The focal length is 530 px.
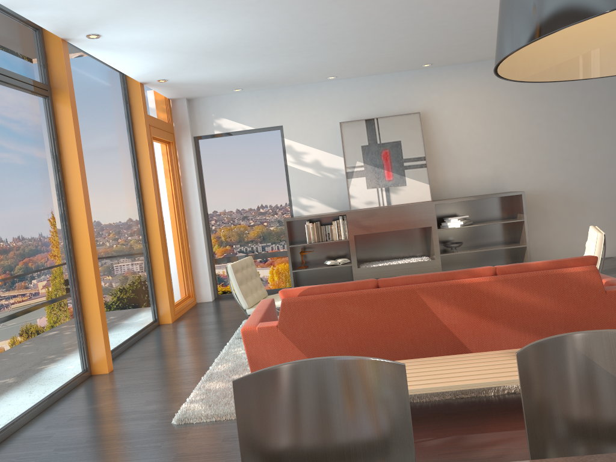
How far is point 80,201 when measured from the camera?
4973 mm

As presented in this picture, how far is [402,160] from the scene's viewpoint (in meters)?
7.89

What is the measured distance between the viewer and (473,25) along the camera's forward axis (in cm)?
605

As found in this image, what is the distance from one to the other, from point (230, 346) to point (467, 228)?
4.30m

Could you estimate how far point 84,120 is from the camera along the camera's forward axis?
5.60 metres

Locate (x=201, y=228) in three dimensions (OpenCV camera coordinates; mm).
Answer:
(-1641, 30, 8244)

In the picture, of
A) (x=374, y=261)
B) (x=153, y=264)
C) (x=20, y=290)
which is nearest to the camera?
(x=20, y=290)

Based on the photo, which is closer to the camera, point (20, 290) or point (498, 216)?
point (20, 290)

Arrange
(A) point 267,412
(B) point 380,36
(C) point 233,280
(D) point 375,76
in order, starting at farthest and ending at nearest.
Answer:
(D) point 375,76 → (B) point 380,36 → (C) point 233,280 → (A) point 267,412

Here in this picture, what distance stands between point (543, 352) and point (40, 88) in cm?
472

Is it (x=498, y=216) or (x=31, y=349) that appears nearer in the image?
(x=31, y=349)

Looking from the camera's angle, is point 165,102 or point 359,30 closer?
point 359,30

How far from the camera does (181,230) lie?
8082 mm

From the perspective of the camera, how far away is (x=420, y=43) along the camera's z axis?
6.54 m

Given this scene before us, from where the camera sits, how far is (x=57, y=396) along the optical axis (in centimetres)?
445

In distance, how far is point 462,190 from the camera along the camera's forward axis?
8.12 meters

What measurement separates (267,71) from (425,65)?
2.39 meters

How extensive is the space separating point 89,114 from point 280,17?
234 cm

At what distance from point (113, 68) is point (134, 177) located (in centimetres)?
135

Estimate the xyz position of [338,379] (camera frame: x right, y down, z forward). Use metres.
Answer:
(0.09, 0.45, 1.55)

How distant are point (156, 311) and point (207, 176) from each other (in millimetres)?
2406

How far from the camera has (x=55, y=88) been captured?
16.1 feet

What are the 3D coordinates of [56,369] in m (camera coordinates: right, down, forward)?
(-2.14, 1.22, 4.55)
